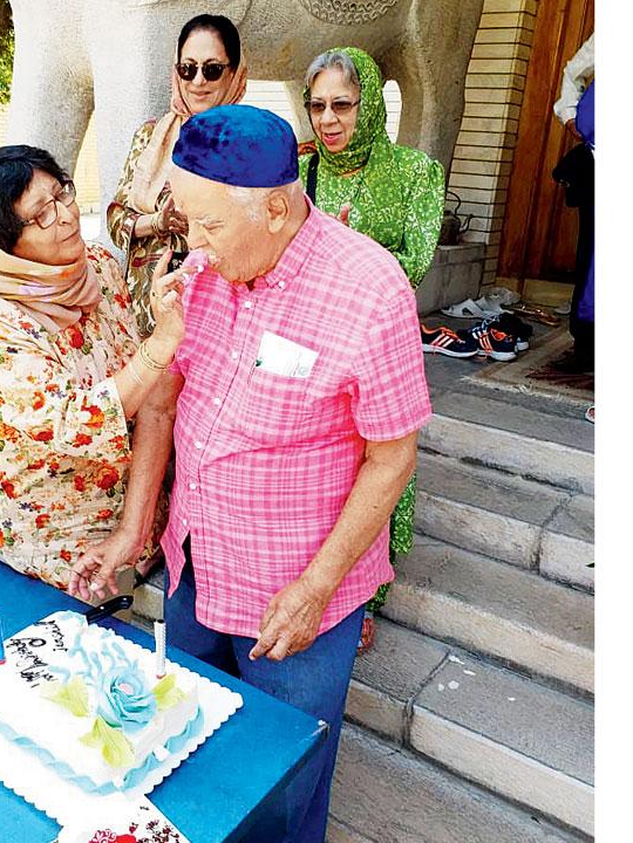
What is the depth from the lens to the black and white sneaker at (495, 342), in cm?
456.2
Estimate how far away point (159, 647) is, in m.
1.41
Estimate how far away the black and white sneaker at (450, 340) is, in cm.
458.2
